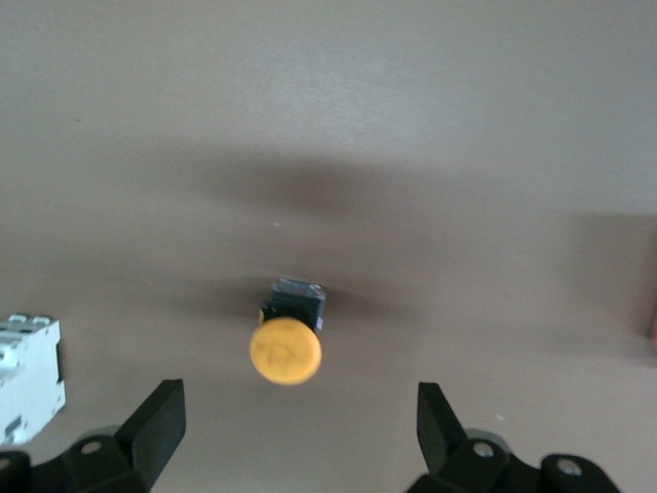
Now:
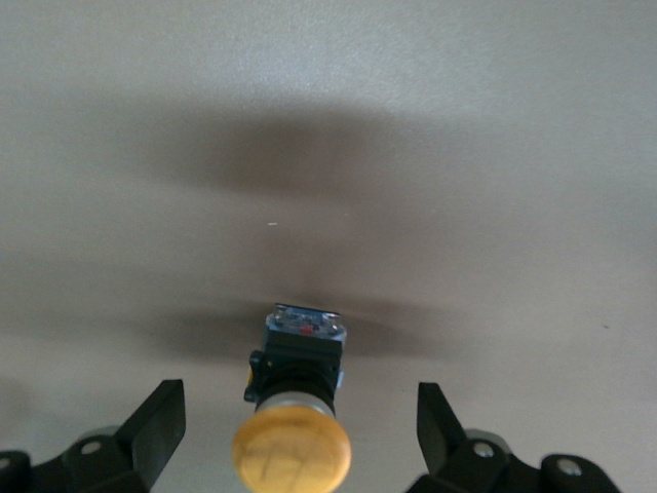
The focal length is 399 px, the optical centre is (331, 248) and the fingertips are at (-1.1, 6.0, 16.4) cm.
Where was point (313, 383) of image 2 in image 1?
[301, 317]
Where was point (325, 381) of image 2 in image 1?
[309, 319]
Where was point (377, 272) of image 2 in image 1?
[347, 257]
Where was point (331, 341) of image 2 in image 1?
[315, 299]
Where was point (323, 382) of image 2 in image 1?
[308, 319]
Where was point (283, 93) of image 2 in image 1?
[284, 143]
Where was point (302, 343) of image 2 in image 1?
[295, 299]
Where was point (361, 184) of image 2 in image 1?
[339, 201]
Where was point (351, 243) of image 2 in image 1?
[330, 239]
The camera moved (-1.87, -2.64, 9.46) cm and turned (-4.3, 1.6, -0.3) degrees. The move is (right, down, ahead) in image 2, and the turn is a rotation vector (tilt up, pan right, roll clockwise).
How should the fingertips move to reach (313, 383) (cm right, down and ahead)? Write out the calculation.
In image 1: (301, 317)
Lens distortion: small
With the camera's turn undone = (301, 317) rotated by (4.3, -1.6, 0.3) degrees = (290, 286)
Disparity in y = 286 - 383 = -97 px
Pixels from centre = 286 - 248 = 38 px
Depth = (focal length · move down - pixels from centre · move ahead) / disparity = (399 · (-2.64) - 38 · 9.46) / (-97) = (-1053.36 - 359.48) / (-97) = -1412.84 / (-97) = 14.6 cm
Right of the camera = (x - centre x) · depth / focal length = (313 - 331) · 14.6 / 399 = -0.7 cm
Down from the camera = (y - centre y) · depth / focal length = (383 - 248) · 14.6 / 399 = 4.9 cm
From the fingertips = (right, down, depth) - fingertips = (-0.7, 4.9, 14.6) - (-1.1, 6.0, 16.4) = (0.4, -1.1, -1.8) cm
Would closing now pinch that exact spot? maybe
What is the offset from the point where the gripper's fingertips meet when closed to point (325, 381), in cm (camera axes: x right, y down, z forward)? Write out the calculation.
In image 1: (309, 319)
Lens distortion: small
With the camera's turn undone = (309, 319) rotated by (4.3, -1.6, 0.3) degrees = (298, 288)
Disparity in y = 288 - 381 = -93 px
Pixels from centre = 288 - 248 = 40 px
Depth = (focal length · move down - pixels from centre · move ahead) / disparity = (399 · (-2.64) - 40 · 9.46) / (-93) = (-1053.36 - 378.4) / (-93) = -1431.76 / (-93) = 15.4 cm
Right of the camera = (x - centre x) · depth / focal length = (325 - 331) · 15.4 / 399 = -0.2 cm
Down from the camera = (y - centre y) · depth / focal length = (381 - 248) · 15.4 / 399 = 5.1 cm
From the fingertips = (right, down, depth) - fingertips = (-0.2, 5.1, 15.4) - (-1.1, 6.0, 16.4) = (0.9, -0.9, -1.0) cm
Would closing now pinch that exact spot? yes
